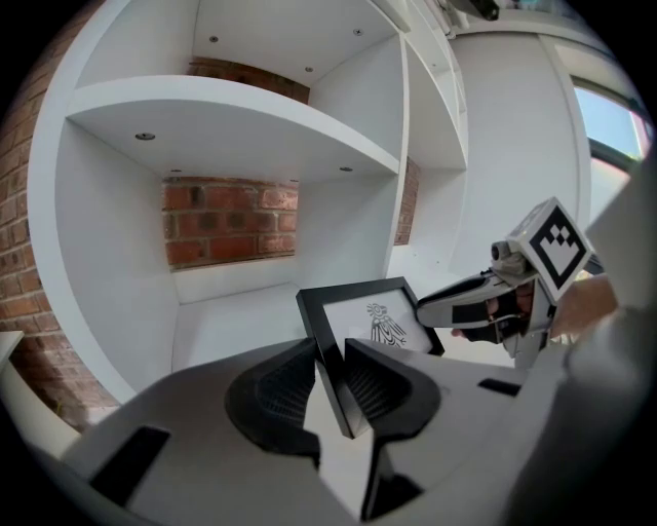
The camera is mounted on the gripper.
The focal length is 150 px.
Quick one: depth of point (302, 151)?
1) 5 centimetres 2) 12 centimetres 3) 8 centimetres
2
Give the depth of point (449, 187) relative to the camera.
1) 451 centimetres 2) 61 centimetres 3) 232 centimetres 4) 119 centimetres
2
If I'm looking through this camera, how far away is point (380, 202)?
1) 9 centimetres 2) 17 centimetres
2
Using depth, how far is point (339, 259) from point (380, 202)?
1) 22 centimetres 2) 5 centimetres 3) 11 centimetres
3
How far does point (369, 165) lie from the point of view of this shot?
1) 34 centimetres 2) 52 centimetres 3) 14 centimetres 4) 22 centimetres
3
